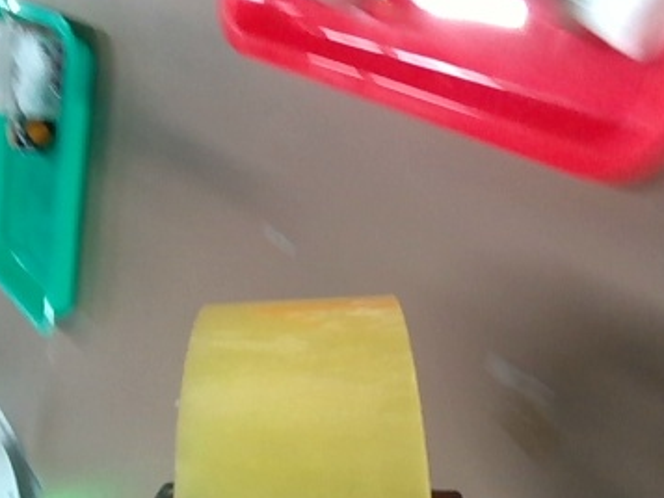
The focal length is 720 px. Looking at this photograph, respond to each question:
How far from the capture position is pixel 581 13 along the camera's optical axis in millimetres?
280

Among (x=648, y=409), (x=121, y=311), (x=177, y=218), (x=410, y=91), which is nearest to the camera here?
(x=648, y=409)

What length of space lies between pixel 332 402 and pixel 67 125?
0.65 metres

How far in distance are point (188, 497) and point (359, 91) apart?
0.32m

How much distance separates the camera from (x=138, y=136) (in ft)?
2.13

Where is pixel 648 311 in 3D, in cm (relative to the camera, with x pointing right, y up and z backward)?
(13.9, -2.7, -30.9)

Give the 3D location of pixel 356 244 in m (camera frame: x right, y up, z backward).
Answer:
(0.015, 0.003, -0.447)

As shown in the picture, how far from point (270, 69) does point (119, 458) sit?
0.44 meters

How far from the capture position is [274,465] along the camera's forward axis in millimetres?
132

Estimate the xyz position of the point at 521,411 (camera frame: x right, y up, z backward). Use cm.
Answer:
(9.7, -8.3, -36.3)

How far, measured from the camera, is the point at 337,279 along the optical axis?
0.46 meters

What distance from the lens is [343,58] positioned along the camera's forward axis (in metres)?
0.42

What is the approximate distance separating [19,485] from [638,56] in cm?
92.6

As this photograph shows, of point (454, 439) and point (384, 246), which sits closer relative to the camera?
point (454, 439)

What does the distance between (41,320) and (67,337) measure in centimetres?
3.3

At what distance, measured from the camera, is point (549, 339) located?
0.35 metres

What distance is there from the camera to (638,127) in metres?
0.28

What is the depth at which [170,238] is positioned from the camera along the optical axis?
24.37 inches

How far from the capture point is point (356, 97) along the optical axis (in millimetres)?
438

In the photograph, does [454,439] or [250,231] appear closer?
[454,439]

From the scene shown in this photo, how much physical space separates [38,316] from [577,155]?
0.67m

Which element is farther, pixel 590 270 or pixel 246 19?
pixel 246 19

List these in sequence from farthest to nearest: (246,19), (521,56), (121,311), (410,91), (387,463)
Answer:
1. (121,311)
2. (246,19)
3. (410,91)
4. (521,56)
5. (387,463)
